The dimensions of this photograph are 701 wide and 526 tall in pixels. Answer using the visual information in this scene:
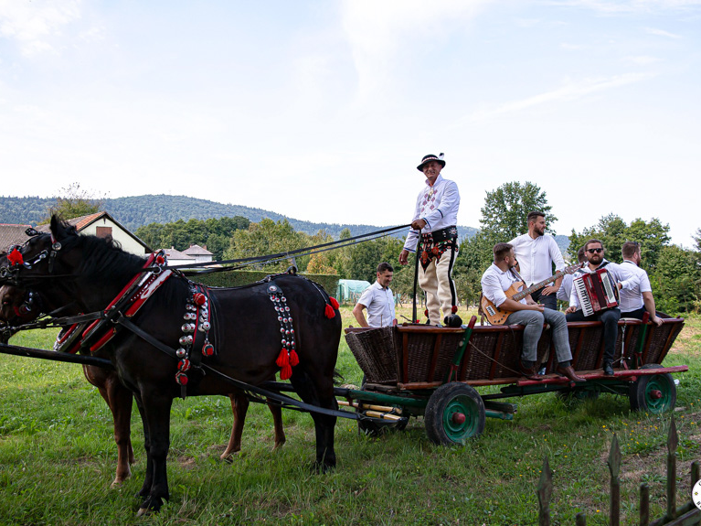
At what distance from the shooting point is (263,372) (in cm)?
438

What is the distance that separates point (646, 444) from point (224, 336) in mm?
3843

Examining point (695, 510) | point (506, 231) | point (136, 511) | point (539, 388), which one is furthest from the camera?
point (506, 231)

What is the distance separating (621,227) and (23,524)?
47.5 metres

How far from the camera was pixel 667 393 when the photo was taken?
653 centimetres

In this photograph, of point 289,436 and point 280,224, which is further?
point 280,224

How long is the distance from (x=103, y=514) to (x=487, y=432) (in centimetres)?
371

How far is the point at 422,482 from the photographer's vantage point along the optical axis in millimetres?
4182

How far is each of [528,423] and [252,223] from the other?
156 ft

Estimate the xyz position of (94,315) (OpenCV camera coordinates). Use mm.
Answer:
(-1870, 381, 3781)

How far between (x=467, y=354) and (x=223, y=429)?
9.89 ft

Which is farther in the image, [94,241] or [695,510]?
[94,241]

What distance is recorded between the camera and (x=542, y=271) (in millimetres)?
6404

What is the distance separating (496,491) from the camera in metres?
3.94

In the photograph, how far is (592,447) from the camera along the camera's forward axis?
15.9 feet

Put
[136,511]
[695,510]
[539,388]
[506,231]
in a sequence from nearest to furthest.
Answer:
[695,510], [136,511], [539,388], [506,231]

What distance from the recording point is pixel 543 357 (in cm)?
568

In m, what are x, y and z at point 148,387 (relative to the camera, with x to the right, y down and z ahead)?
(-1.51, 0.93, 3.88)

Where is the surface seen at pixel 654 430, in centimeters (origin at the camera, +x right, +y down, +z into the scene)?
(295, 162, 508)

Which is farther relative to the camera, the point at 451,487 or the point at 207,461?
the point at 207,461

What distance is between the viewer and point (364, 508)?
376 cm

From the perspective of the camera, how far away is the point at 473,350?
17.3ft

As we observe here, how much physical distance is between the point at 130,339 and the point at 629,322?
17.6 ft
